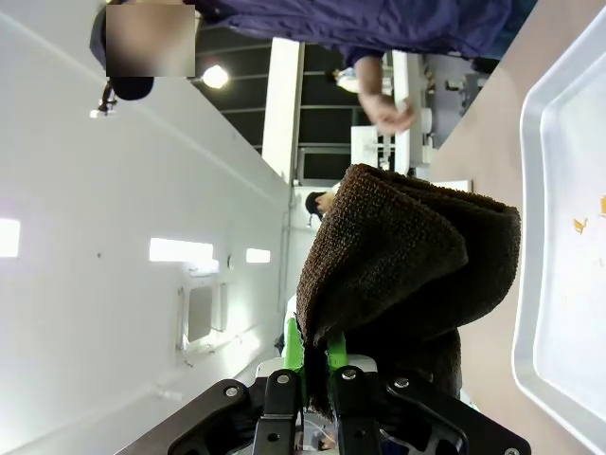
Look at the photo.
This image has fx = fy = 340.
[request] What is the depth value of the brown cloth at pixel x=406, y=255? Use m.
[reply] 0.11m
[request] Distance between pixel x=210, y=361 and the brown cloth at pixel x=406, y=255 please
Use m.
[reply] 3.60m
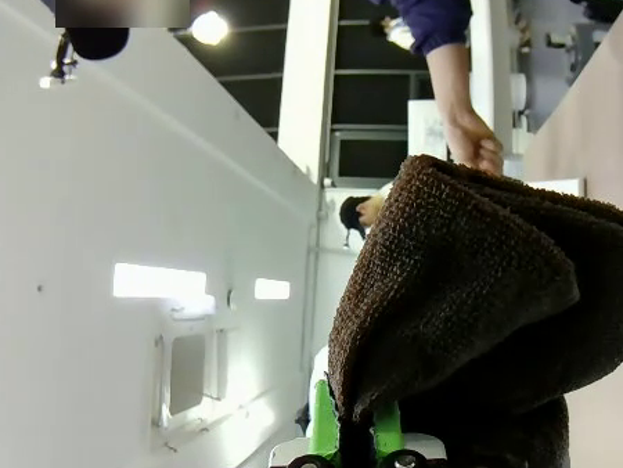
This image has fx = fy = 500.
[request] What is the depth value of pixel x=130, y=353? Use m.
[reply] 2.57m
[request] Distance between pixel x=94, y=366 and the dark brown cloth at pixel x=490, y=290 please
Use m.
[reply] 2.50m
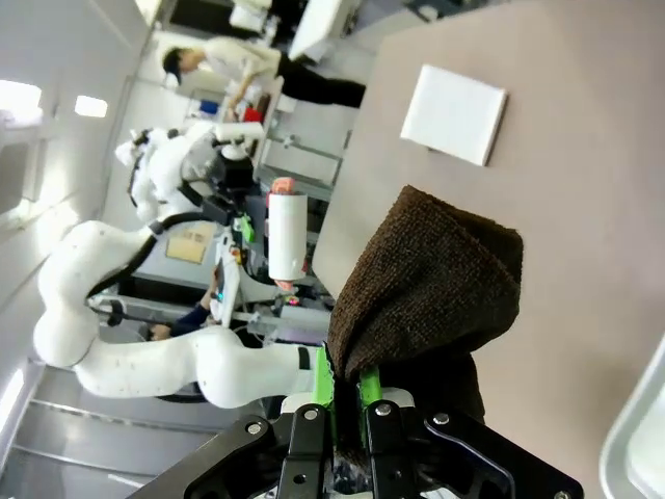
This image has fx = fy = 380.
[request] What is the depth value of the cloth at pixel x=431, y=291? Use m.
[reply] 0.12m
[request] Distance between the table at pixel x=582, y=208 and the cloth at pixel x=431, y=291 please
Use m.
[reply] 0.29m
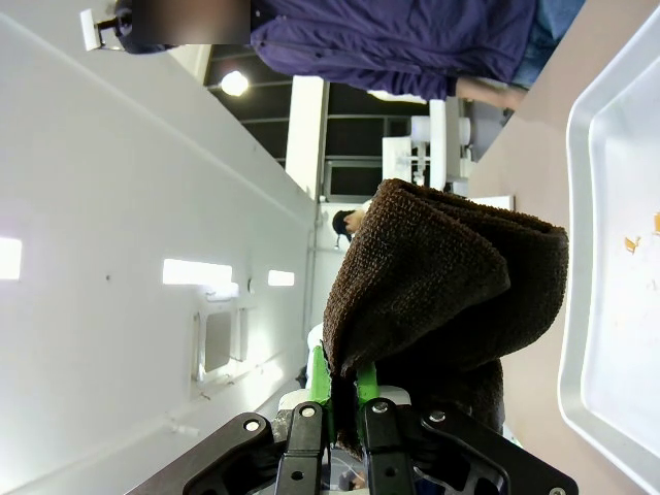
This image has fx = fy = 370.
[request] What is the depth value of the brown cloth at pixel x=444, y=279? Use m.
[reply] 0.11m
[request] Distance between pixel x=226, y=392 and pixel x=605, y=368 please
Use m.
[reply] 3.41m
